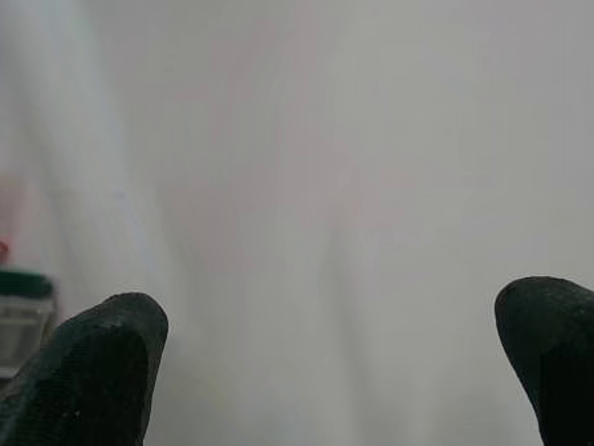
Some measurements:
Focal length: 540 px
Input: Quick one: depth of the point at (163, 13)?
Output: 0.869 m.
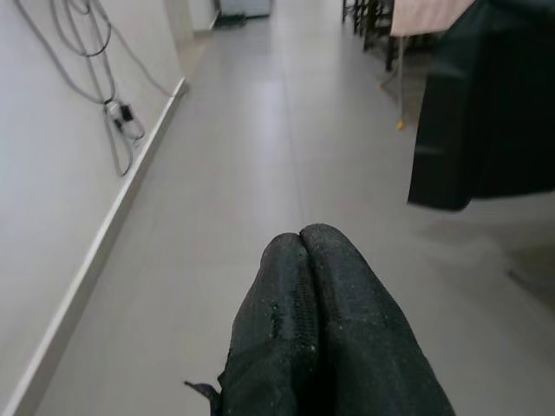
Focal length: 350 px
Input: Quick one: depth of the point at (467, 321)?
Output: 0.885 m.
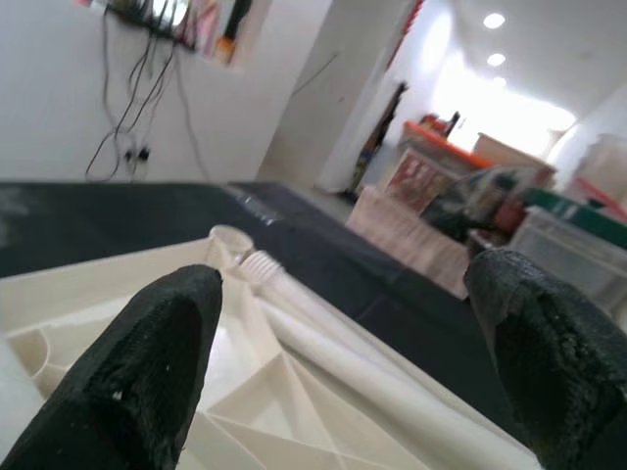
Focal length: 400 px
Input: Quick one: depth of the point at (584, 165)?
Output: 1.330 m.
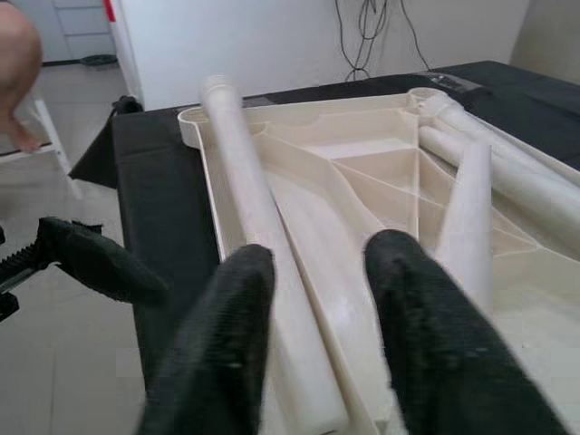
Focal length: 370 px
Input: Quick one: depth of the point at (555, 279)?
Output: 0.233 m.
